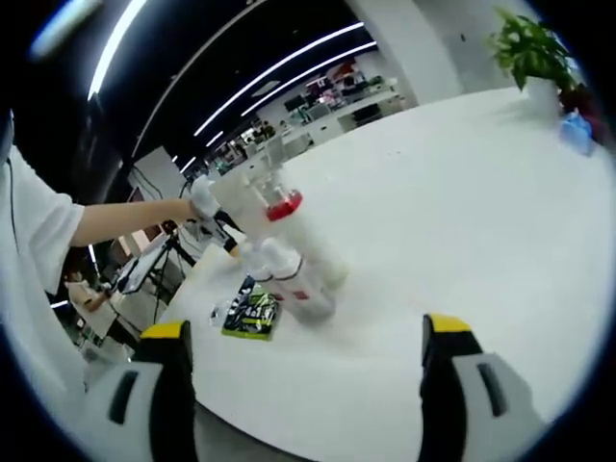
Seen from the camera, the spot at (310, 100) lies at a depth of 419.4 centimetres.
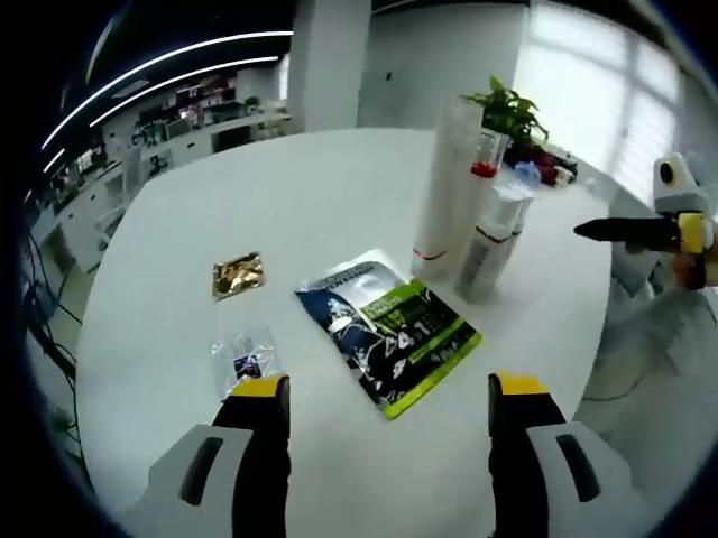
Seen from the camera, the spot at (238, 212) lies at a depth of 34.1 centimetres.
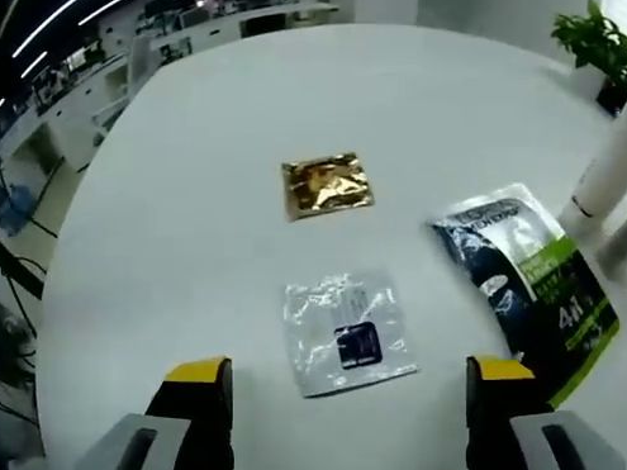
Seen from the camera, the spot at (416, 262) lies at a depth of 15.5 centimetres.
